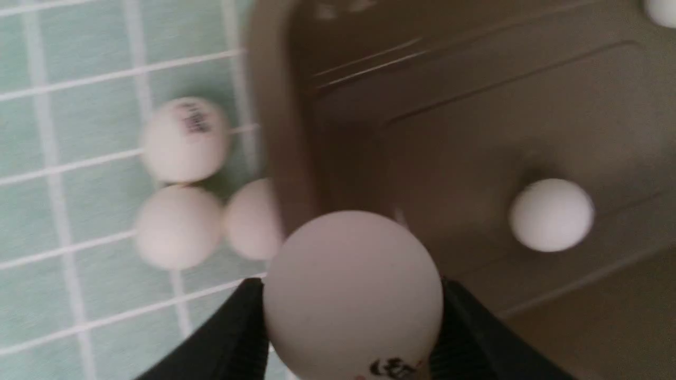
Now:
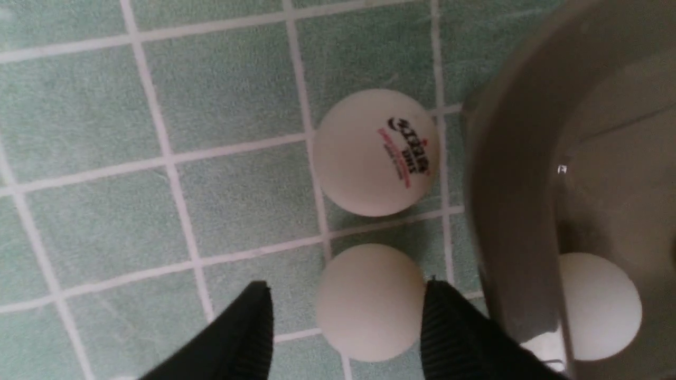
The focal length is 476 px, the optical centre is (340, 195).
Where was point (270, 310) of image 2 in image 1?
on the gripper
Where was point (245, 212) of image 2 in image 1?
[103, 206]
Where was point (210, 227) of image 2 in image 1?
[77, 219]
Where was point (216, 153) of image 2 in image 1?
[80, 164]
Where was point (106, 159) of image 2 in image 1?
out of view
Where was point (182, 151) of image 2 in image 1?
[57, 163]
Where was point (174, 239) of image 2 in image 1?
[50, 229]
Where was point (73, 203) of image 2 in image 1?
out of view
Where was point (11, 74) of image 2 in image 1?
out of view
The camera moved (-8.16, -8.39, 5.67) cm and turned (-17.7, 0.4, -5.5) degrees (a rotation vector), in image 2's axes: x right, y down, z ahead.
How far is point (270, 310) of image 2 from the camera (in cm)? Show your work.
In image 1: it moves with the camera, so can't triangulate
Depth: about 11.0 cm
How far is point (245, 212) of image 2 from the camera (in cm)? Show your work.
In image 1: (103, 206)
Lens distortion: small
Corrected for the turn = (103, 206) rotated by (17.7, -0.4, 5.5) degrees = (94, 30)
Disparity in y = 30 - 212 = -182 px
Pixels from centre = 30 - 195 = -165 px
Depth = (focal length * move down - pixels from centre * move ahead) / disparity = (476 * (-8.39) - (-165) * 5.67) / (-182) = (-3993.64 - (-935.55)) / (-182) = -3058.09 / (-182) = 16.8 cm
